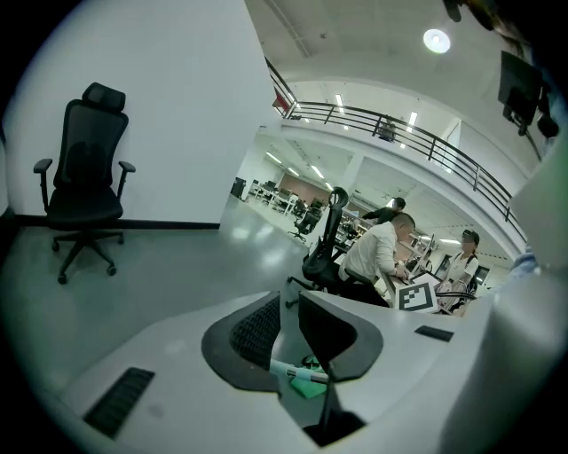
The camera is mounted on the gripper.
1. Give me the depth of the spot at (321,274). Round it.
about 1.0 metres
2. So how far away from us is the spot at (294,127) in this picture? Round it.
about 3.2 metres
3. In this photo, does the spot at (223,285) lie less than 0.4 metres from the point the shot was taken from? Return a boolean.
false
4. Roughly how much farther back than the spot at (324,275) is the spot at (374,158)? Round it.
about 1.2 metres
5. Could you figure out which of the spot at (231,152) and the spot at (280,164) is farther away?
the spot at (280,164)
6. The spot at (231,152) and the spot at (223,285): distance? Round it.
about 1.5 metres
